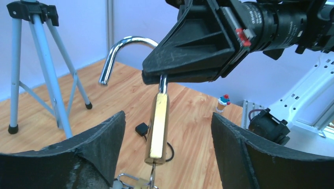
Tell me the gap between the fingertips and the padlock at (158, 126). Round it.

Roughly 1 inch

